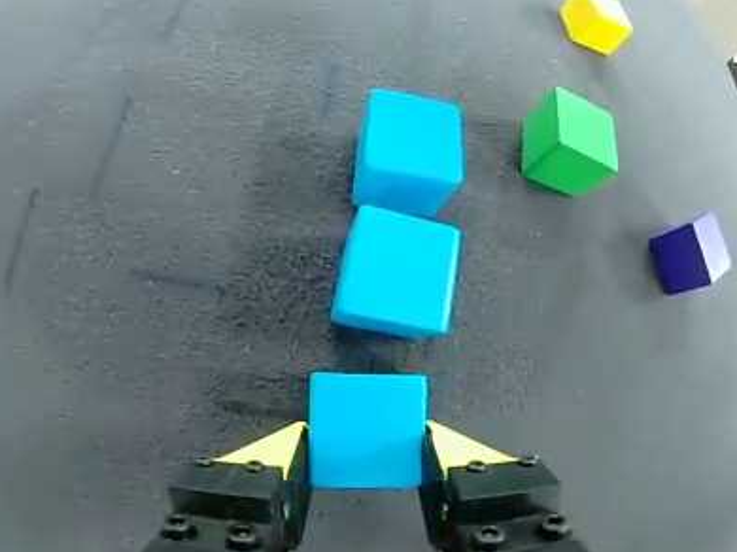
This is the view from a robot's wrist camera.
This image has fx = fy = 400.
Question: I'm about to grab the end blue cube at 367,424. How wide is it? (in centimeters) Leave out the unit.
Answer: 3.0

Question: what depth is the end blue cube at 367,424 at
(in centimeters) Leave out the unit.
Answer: 9.5

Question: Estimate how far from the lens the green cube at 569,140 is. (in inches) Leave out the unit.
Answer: 5.0

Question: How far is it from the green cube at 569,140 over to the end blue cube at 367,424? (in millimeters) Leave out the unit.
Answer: 120

